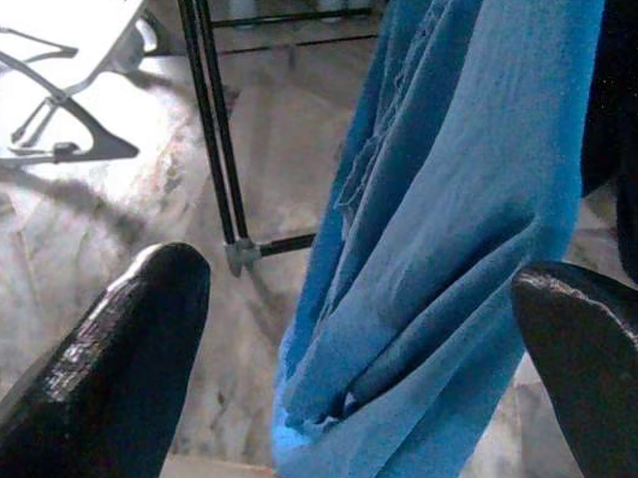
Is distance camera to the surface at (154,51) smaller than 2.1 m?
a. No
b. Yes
b. Yes
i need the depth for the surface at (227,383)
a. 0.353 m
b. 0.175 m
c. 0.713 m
c. 0.713 m
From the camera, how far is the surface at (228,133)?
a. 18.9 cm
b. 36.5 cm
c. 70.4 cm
c. 70.4 cm
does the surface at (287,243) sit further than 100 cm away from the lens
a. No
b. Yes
a. No
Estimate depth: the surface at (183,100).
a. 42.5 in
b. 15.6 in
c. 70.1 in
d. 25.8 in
a. 42.5 in
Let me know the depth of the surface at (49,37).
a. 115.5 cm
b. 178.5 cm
a. 115.5 cm
